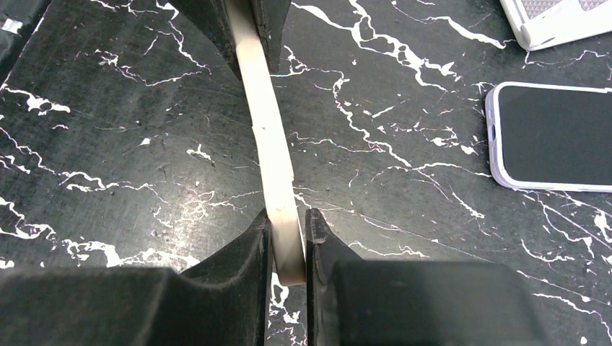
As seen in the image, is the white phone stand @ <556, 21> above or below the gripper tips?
In the image, the white phone stand @ <556, 21> is above the gripper tips.
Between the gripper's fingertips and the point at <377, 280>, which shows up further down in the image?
The point at <377, 280> is further down in the image.
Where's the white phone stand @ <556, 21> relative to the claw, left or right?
Looks like right.
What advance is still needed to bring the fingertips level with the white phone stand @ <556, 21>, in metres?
Estimated 0.138 metres.
